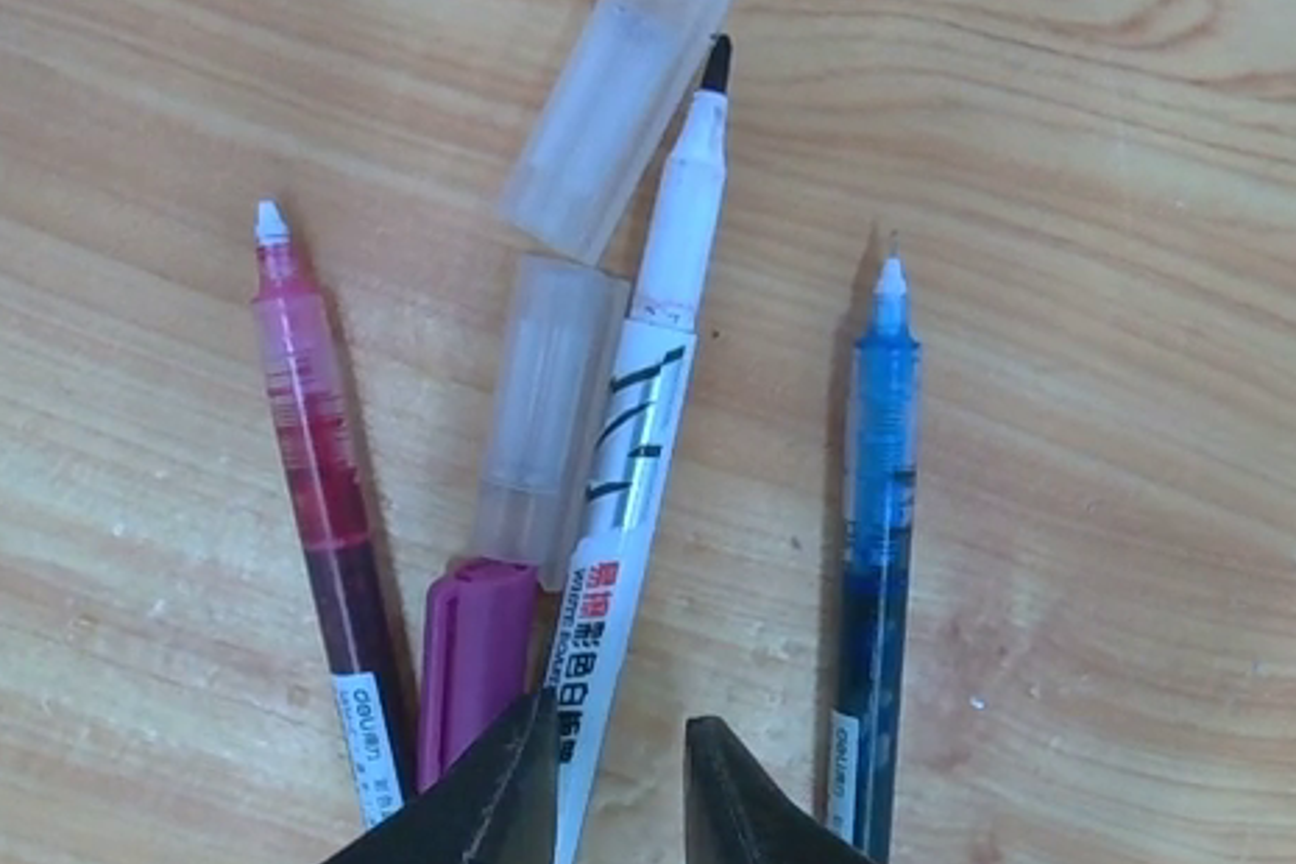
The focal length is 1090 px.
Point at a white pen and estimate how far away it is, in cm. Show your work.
Pixel: (634, 455)
Opposite edges: (557, 796), (726, 37)
Size in the image = √((726 − 557)² + (796 − 37)²) = 778 px
True size ≈ 10.4 cm
Depth = focal length × true size ÷ size in the image = 1090 × 10.4 ÷ 778 = 14.6 cm
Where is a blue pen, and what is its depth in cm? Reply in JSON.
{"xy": [887, 360], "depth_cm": 14.4}
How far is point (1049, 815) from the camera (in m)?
0.170
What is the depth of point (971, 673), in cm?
16.4
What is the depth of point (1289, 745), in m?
0.170
